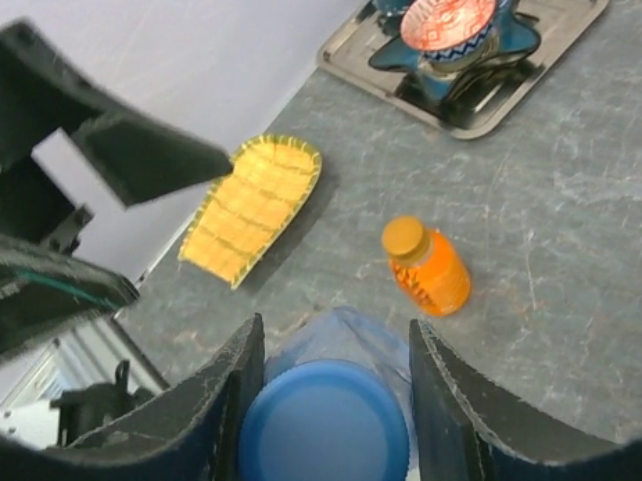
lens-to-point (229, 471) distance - 84 millimeters.
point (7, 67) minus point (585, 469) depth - 214 millimeters.
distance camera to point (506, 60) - 633 millimeters.
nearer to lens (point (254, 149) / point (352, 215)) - Point (352, 215).
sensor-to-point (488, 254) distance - 547 millimeters.
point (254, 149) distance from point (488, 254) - 370 millimeters.
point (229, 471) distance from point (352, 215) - 582 millimeters.
